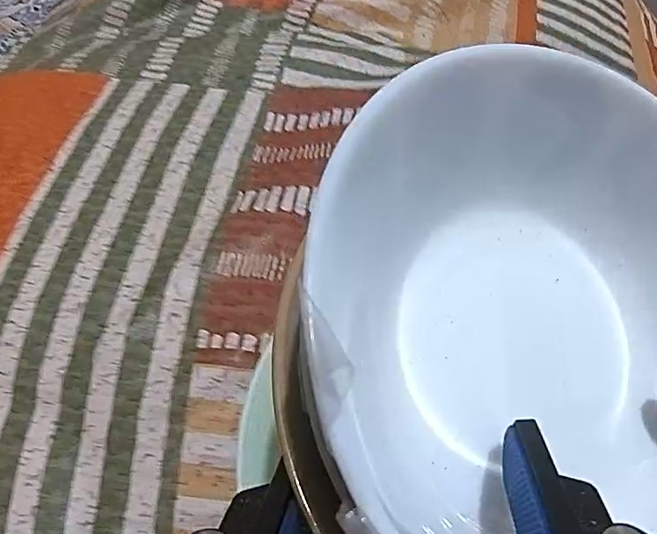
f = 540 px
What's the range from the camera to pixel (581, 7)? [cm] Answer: Approximately 46.9cm.
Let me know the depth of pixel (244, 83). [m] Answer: It's roughly 0.314m from the lens.
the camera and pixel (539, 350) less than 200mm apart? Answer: Yes
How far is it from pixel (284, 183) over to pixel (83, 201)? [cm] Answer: Approximately 10.0cm.
